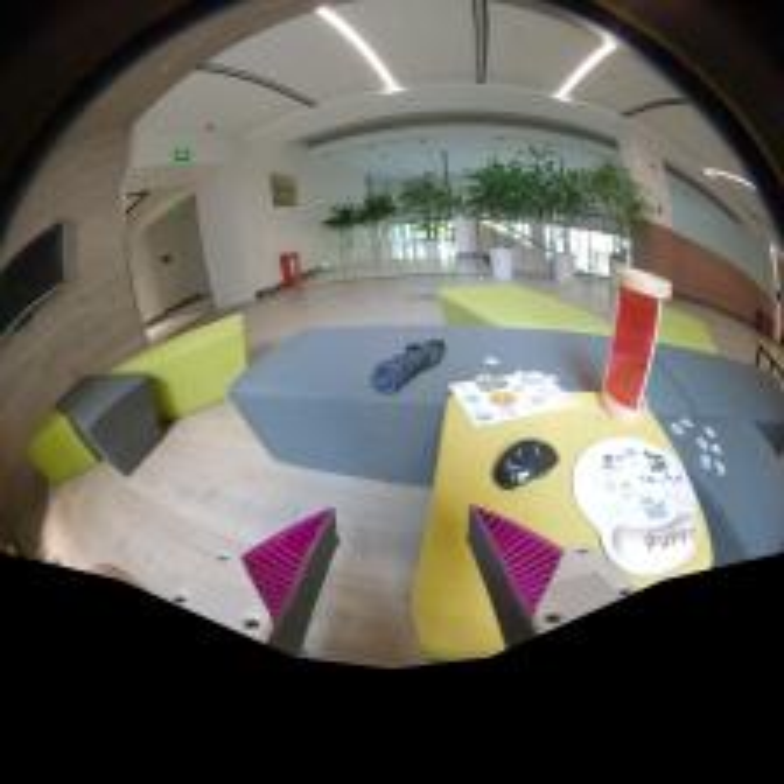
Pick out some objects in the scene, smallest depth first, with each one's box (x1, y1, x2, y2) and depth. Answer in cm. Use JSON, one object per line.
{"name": "red cylindrical container", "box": [602, 270, 672, 424], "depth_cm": 34.6}
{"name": "black computer mouse", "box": [494, 441, 560, 490], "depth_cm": 36.1}
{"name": "sticker sheet", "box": [448, 371, 578, 427], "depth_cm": 53.9}
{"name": "gray ottoman", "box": [228, 326, 696, 486], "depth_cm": 75.9}
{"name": "yellow-green bench", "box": [438, 284, 718, 354], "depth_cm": 118.5}
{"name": "green potted plant", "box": [518, 144, 588, 284], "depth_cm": 296.9}
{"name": "green potted plant", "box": [462, 161, 522, 280], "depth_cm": 312.3}
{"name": "framed wall picture", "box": [270, 175, 298, 206], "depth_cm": 455.8}
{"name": "red fire extinguisher box", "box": [280, 252, 301, 287], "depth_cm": 491.4}
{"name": "green potted plant", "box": [399, 175, 455, 259], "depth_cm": 533.5}
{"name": "green potted plant", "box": [360, 192, 399, 259], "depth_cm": 559.3}
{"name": "green potted plant", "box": [322, 200, 360, 266], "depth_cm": 581.3}

